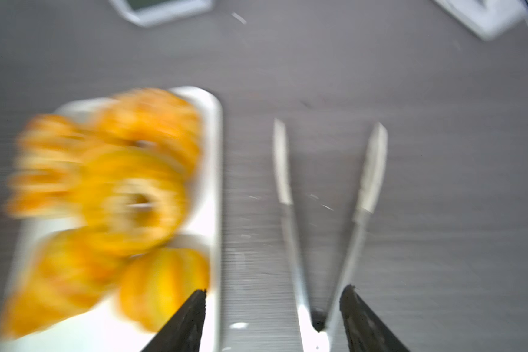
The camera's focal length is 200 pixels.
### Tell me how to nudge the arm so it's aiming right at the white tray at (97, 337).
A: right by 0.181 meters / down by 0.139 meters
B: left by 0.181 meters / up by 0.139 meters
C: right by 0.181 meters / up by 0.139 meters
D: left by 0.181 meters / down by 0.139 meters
D

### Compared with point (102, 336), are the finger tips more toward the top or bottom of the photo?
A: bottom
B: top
B

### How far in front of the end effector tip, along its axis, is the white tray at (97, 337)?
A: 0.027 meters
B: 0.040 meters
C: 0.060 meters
C

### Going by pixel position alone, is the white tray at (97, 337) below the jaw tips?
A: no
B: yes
B

